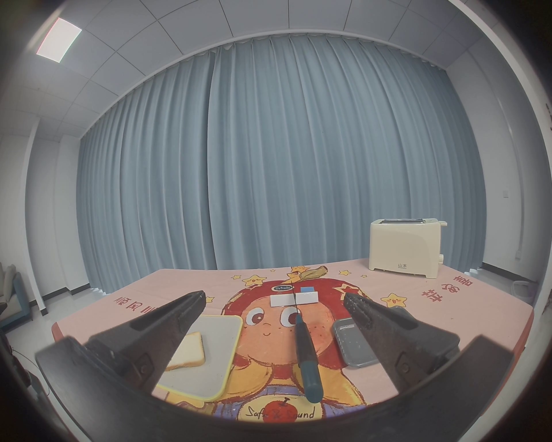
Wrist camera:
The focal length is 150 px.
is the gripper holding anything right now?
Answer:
No, the jaws are open and nothing is held between them.
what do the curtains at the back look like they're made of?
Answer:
They look like fabric.
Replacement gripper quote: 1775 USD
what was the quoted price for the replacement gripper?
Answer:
The quote was 1775 USD.
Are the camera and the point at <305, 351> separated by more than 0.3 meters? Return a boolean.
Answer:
False
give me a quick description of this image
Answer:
A wide-angle view over a pink cartoon-printed table with a cream toaster, a slice of bread on a yellow-rimmed board, a dark-handled utensil and a dark tray, with blue curtains behind and two dark gripper jaws in the foreground.
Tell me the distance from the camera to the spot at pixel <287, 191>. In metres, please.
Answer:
The distance from the camera to the spot at pixel <287, 191> is 1.043 meters.
